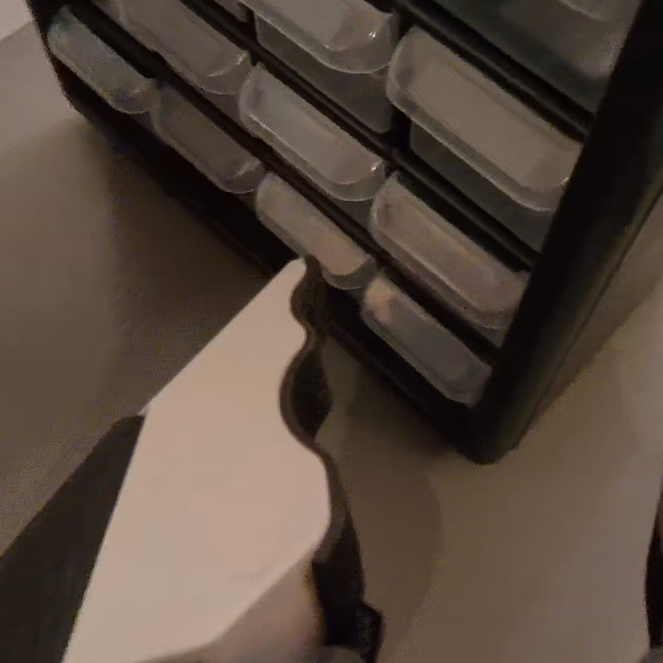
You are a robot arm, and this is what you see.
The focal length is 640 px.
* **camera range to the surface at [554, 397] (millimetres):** 240
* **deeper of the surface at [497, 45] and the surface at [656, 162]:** surface at [497, 45]
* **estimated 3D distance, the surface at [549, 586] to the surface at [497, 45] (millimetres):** 189
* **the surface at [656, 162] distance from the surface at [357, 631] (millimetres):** 182
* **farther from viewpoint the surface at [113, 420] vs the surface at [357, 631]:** surface at [113, 420]
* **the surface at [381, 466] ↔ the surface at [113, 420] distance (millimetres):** 99
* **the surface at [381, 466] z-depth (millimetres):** 254
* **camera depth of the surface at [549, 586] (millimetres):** 226
